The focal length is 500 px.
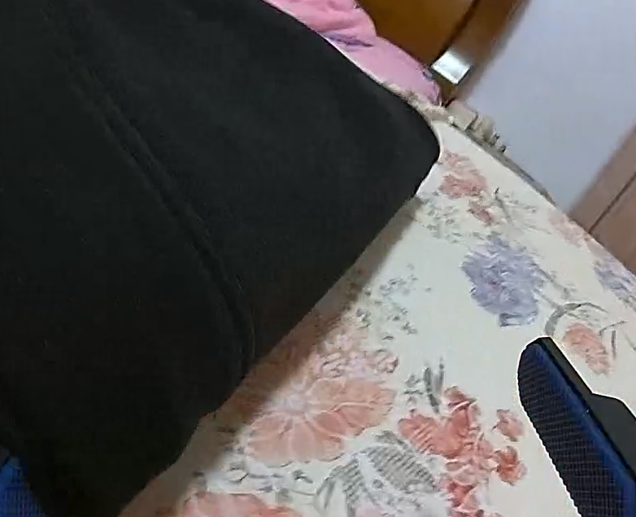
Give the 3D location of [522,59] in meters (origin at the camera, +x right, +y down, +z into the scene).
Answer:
(0.760, -0.718, 1.642)

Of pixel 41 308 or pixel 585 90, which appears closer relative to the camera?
pixel 41 308

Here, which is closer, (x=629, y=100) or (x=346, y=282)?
(x=346, y=282)

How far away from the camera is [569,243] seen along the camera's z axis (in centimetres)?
45.8

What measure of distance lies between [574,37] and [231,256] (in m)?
1.876

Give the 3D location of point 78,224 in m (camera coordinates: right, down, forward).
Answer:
(-0.046, -0.006, 0.090)

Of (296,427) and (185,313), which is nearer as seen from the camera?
(185,313)

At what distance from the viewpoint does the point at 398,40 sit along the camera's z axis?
1.608m

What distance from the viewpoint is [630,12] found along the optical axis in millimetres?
1403

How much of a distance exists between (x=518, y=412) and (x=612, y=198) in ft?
4.656

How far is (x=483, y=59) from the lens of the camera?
1697 mm

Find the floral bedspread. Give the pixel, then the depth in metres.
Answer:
(395,441), 0.170 metres

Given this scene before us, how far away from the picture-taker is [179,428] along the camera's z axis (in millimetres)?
101

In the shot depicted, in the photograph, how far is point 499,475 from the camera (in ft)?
0.587

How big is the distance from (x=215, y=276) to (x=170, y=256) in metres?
0.013

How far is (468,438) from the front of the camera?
188mm

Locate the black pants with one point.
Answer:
(89, 157)

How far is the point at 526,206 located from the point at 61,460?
47.5 centimetres

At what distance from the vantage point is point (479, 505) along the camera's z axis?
16.4 centimetres
